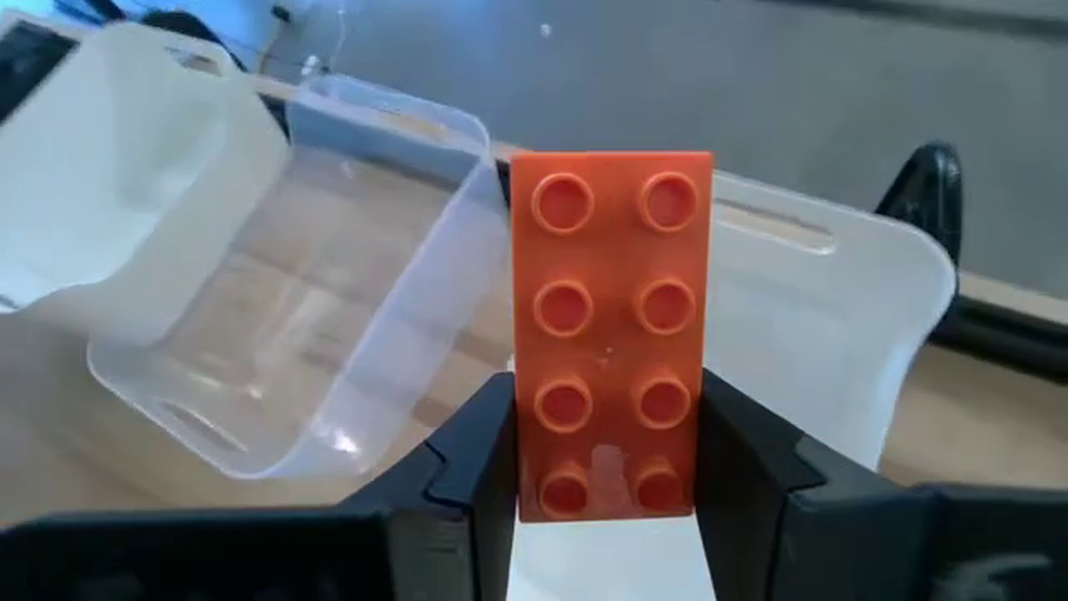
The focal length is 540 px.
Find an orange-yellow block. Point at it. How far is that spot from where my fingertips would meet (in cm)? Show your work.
Where the fingertips would meet: pixel (594, 395), depth ~ 10.9 cm
Orange-yellow block: pixel (609, 207), depth ~ 8.3 cm
Ahead = object depth - fingertip depth = 8.3 - 10.9 = -2.6 cm
Right of the fingertips ~ 0.0 cm
Down from the fingertips ~ -3.3 cm
Distance = sqrt(ahead**2 + right**2 + down**2) = sqrt((-2.6)**2 + 0.0**2 + (-3.3)**2) = 4.2 cm
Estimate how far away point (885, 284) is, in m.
0.224
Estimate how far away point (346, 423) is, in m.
0.246
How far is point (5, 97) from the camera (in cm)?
40.3
